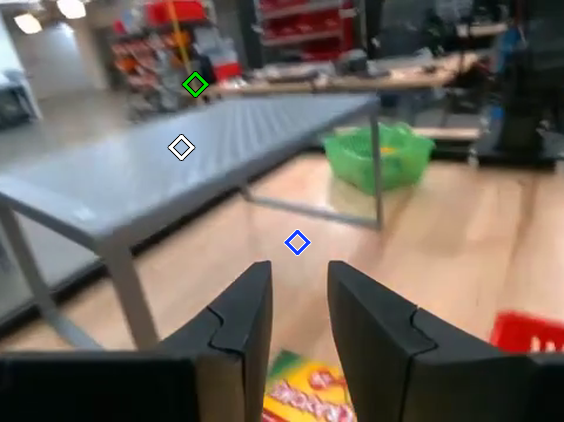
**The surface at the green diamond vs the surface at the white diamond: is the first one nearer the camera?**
nope

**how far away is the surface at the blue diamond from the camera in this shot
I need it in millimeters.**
459 mm or so.

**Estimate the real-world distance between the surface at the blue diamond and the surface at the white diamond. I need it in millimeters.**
About 194 mm apart.

